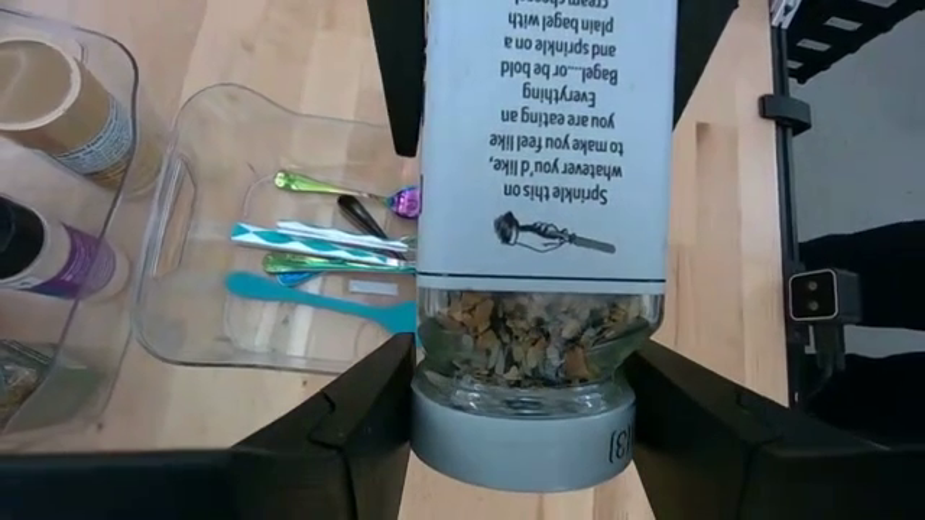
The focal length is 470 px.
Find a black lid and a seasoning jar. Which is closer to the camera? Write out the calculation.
Black lid: pixel (23, 244), depth ~ 24.6 cm
Seasoning jar: pixel (547, 135), depth ~ 7.5 cm
Depths: 7.5 < 24.6
Closer: seasoning jar
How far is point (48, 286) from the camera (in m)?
0.275
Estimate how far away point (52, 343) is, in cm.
33.0
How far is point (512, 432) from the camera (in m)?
0.074
